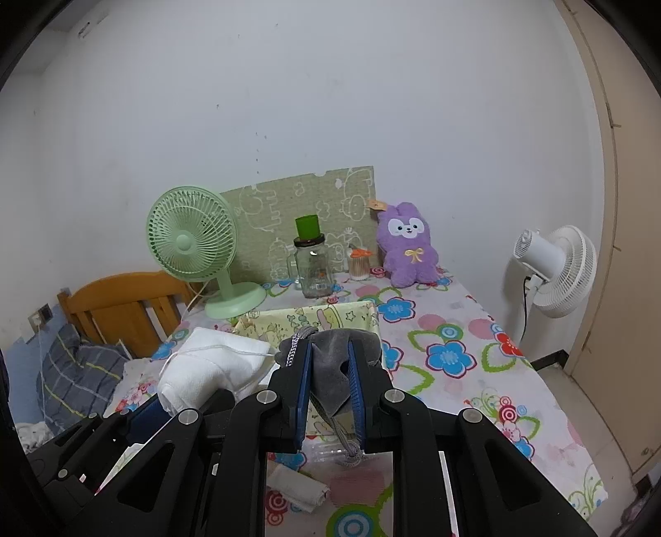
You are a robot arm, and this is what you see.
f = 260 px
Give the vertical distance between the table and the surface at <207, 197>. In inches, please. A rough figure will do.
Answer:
11
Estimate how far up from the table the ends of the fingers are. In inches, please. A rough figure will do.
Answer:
7
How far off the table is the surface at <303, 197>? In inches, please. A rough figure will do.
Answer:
9
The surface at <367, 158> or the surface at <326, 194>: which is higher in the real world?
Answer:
surface at <367, 158>
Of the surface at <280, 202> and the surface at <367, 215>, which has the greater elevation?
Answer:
surface at <280, 202>
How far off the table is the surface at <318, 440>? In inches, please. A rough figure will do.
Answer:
0
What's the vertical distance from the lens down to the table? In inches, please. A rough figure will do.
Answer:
11
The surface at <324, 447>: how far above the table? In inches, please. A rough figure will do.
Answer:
0
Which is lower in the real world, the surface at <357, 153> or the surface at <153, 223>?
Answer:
surface at <153, 223>
